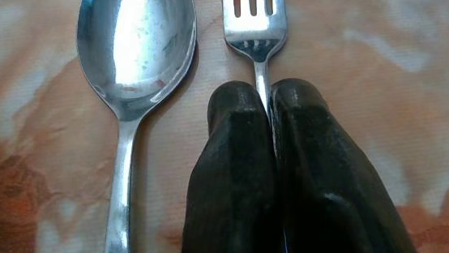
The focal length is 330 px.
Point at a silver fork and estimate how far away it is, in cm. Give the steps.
Position in the image: (258, 35)
Edge pixels: (224, 22), (285, 16)
Apparent size = √((285 - 224)² + (22 - 16)²) = 61 px
True size ≈ 2.3 cm
Depth = focal length × true size / apparent size = 330 × 2.3 / 61 = 12.4 cm
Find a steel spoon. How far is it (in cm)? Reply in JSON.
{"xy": [136, 20], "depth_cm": 11.0}
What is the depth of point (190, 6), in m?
0.114
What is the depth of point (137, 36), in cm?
10.9
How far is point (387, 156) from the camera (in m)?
0.101
